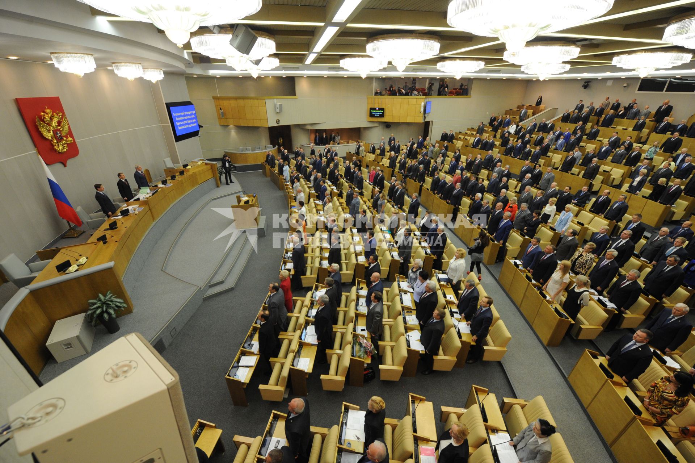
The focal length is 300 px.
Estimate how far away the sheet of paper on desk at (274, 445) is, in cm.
351.4
